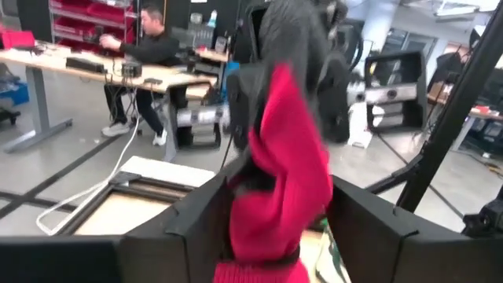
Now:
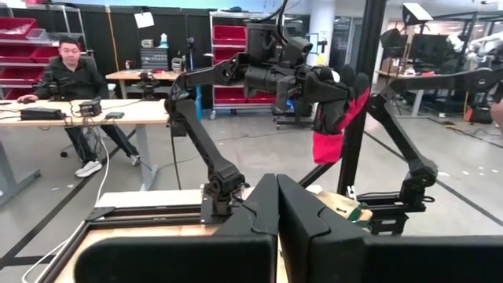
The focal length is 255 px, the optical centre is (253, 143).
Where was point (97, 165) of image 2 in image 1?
[125, 128]
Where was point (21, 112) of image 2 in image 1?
[67, 59]
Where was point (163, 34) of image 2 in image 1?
[214, 12]
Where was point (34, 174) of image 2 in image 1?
[66, 122]
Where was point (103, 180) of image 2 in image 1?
[127, 144]
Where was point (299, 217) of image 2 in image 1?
on the gripper
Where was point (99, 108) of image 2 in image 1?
[140, 71]
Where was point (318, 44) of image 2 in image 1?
[370, 53]
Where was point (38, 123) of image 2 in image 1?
[80, 74]
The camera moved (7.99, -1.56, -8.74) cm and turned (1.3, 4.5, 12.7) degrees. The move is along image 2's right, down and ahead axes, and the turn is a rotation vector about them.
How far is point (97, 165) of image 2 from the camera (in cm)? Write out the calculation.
In image 1: (125, 128)
Lens distortion: small
Without the rotation = (125, 128) rotated by (-1.3, -4.5, -12.7) degrees = (99, 165)
Disparity in x = 99 - 97 = 2 px, too small to triangulate
Depth ≈ 269.1 cm
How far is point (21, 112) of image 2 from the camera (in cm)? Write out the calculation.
In image 1: (67, 59)
Lens distortion: small
Without the rotation = (67, 59) rotated by (-1.3, -4.5, -12.7) degrees = (21, 108)
Disparity in y = 108 - 112 = -4 px, too small to triangulate
Depth ≈ 179.4 cm
